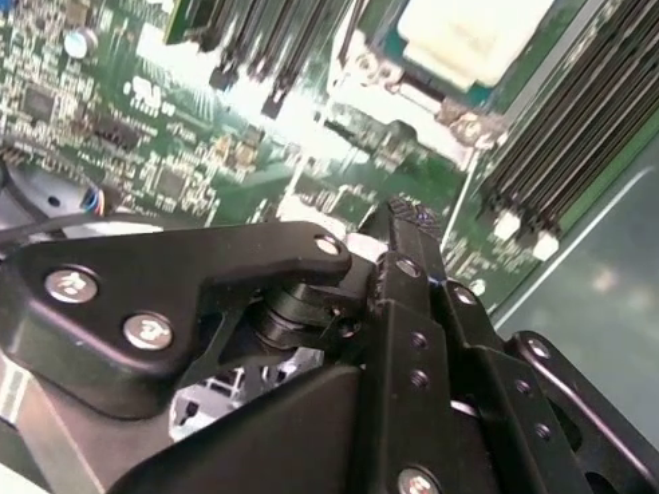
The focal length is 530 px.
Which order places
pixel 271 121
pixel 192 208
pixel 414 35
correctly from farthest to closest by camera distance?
pixel 192 208
pixel 271 121
pixel 414 35

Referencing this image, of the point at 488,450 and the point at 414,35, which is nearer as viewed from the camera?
the point at 488,450

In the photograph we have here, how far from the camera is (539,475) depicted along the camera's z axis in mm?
71

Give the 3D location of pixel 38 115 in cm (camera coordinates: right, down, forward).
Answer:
(-11.8, -5.3, 22.4)

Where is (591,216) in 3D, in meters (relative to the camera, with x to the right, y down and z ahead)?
(0.113, -0.013, 0.222)

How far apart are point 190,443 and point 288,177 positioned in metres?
0.174

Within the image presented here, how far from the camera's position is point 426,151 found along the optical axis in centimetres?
21.7

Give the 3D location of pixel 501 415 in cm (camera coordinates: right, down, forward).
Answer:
(2.8, 2.7, 8.4)

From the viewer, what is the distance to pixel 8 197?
23.9 cm

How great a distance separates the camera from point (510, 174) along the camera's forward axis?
215 millimetres

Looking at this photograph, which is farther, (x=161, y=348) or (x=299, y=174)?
(x=299, y=174)

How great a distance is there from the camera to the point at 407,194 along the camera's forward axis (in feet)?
0.750

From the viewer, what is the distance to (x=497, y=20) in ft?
0.592

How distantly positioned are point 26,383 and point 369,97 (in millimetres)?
165

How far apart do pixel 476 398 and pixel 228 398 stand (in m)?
0.132

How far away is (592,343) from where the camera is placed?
18.9cm

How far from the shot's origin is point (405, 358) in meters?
0.084

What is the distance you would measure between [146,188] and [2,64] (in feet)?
0.227

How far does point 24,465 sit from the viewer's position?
76 millimetres

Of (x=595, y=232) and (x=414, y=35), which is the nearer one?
(x=414, y=35)

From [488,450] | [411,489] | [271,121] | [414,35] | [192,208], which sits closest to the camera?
[411,489]

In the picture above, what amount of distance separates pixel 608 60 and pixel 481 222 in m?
0.075

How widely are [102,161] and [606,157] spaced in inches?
8.26
